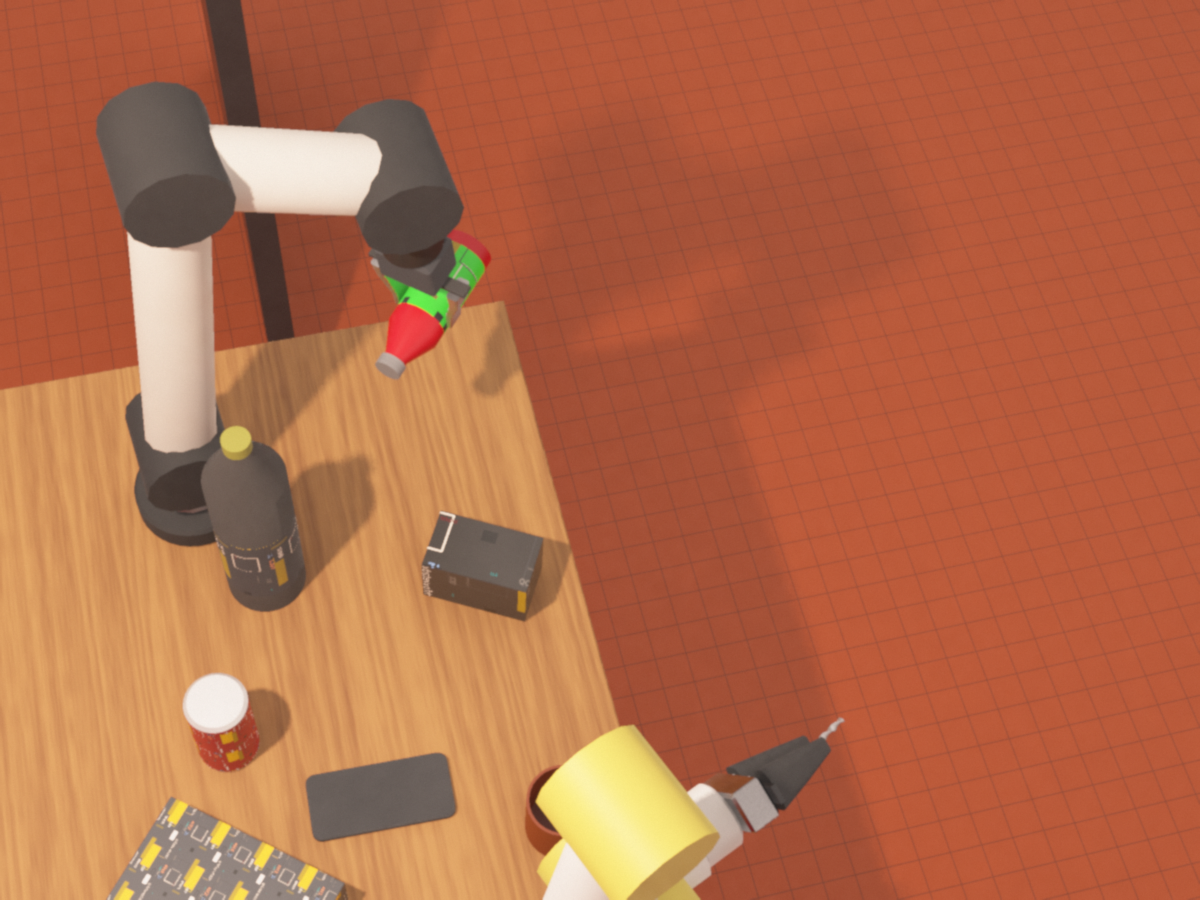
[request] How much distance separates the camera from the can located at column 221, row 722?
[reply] 1.91 metres
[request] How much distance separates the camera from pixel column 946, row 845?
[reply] 2.93 metres
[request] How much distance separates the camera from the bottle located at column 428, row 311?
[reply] 1.99 metres
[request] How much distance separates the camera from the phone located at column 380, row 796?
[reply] 2.00 metres
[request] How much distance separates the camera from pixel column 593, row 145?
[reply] 3.59 metres
